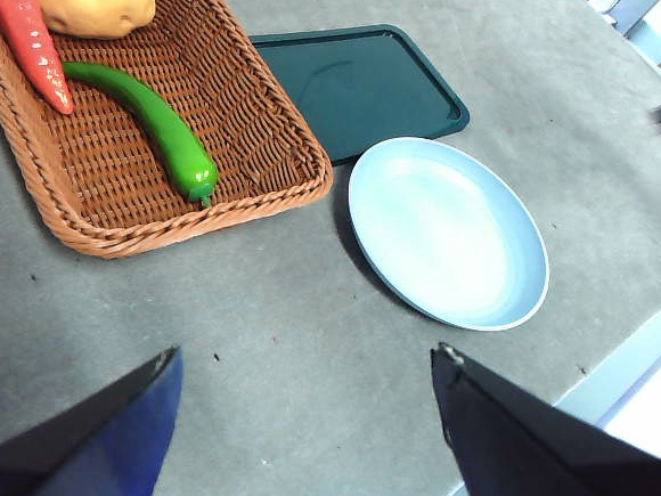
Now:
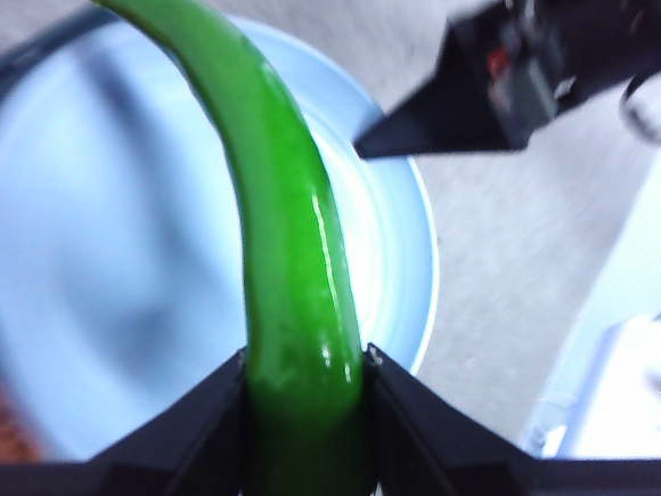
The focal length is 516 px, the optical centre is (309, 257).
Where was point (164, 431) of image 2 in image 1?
on the gripper
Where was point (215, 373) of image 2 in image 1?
on the gripper
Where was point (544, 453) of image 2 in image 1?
[616, 384]
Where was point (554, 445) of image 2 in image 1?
[624, 383]
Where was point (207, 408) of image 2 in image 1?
on the gripper
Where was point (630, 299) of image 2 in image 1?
out of view
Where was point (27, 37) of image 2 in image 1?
[328, 30]
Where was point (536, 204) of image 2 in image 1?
[628, 237]
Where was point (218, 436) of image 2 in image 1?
on the gripper
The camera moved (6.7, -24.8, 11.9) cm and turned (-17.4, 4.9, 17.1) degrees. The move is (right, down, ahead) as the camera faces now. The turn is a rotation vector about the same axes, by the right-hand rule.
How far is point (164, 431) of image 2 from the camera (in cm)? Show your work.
In image 1: it moves with the camera, so can't triangulate
Depth ≈ 8.7 cm
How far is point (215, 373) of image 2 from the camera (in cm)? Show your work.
In image 1: it moves with the camera, so can't triangulate
Depth ≈ 11.2 cm
